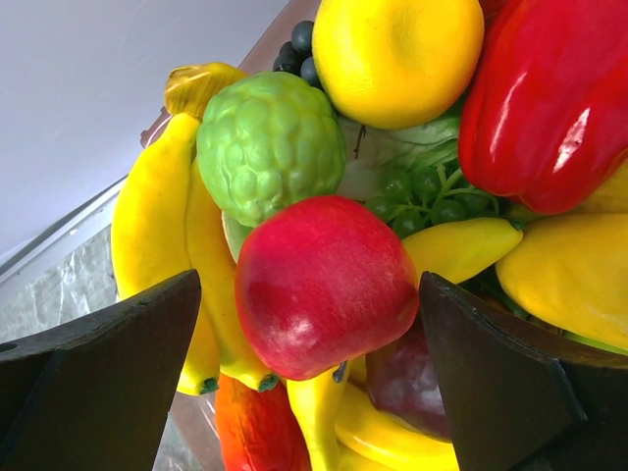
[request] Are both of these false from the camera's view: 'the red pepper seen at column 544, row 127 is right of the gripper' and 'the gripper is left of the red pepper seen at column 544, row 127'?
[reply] no
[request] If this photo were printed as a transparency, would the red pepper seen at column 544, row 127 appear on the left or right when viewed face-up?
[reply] right
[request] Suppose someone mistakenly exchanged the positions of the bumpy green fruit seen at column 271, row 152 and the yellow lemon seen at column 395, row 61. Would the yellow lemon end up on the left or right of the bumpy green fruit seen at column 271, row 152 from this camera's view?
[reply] left
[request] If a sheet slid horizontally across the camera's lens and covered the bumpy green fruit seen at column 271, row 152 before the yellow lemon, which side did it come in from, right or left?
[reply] left
